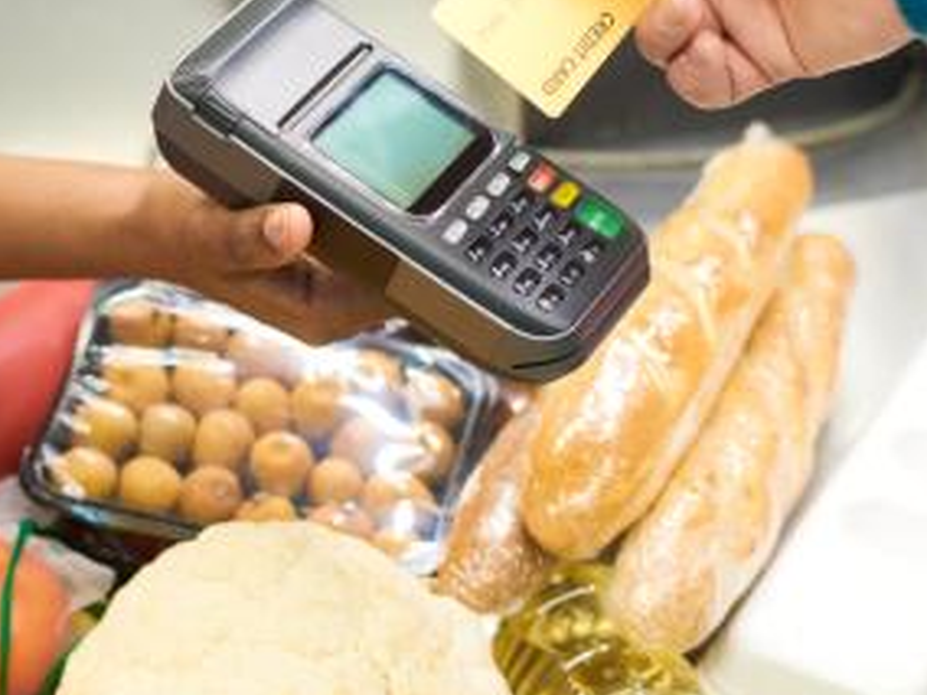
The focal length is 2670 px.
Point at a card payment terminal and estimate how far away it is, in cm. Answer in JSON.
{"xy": [403, 184], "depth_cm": 98.0}
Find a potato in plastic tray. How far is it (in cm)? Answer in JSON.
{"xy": [252, 429], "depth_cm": 109.0}
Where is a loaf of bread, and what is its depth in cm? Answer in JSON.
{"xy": [664, 354], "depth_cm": 107.8}
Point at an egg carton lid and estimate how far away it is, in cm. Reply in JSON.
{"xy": [918, 559], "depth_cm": 104.1}
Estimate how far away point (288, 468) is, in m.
1.076
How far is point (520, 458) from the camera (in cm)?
107.1
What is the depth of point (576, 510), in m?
1.039
